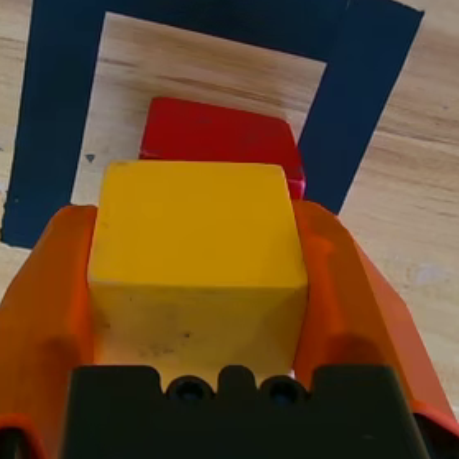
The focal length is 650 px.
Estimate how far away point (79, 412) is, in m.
0.076
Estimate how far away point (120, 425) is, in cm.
7.4
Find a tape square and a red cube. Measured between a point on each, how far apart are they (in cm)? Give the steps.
Tape square: pixel (61, 78), depth ~ 18.5 cm
Red cube: pixel (222, 137), depth ~ 16.9 cm
Gap across the image ~ 4.8 cm
Depth gap = 18.5 - 16.9 = 1.6 cm
Straight-line distance = sqrt(gap across the image**2 + depth gap**2) = sqrt(4.8**2 + 1.6**2) = 5.1 cm
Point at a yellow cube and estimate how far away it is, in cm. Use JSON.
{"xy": [198, 245], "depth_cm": 12.2}
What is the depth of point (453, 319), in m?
0.216
